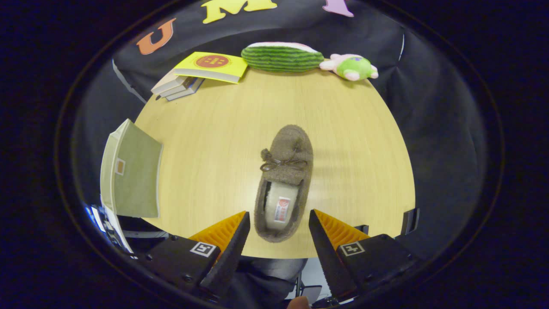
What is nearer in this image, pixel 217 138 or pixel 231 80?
pixel 217 138

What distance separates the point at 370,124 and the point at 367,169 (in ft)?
0.508

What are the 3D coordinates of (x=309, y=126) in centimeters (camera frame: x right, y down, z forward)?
(8.6, -8.1, 33.9)

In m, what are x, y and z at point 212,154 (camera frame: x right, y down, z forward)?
(-0.156, 0.000, 0.336)

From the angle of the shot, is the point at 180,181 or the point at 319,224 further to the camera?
the point at 180,181

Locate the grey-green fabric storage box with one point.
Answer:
[130, 176]

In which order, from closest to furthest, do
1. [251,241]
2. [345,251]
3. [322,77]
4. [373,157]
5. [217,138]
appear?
[345,251] → [251,241] → [373,157] → [217,138] → [322,77]

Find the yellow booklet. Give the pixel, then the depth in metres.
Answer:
[212, 67], 0.379 metres

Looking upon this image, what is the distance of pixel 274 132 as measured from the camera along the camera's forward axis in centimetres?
34.1

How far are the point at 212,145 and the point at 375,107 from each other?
0.510 m

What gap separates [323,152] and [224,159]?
9.12 inches

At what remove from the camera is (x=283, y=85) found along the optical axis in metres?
0.411

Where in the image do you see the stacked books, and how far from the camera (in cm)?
(178,85), 38.0 cm

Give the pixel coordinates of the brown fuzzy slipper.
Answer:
(286, 180)

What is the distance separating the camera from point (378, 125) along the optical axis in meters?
0.323

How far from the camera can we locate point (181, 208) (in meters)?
0.287

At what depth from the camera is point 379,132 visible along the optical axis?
31.4cm

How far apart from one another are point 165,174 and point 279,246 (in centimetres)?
38.6

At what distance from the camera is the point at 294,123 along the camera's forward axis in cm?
34.7

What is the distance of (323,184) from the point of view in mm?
281

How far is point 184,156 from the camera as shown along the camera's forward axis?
1.133ft
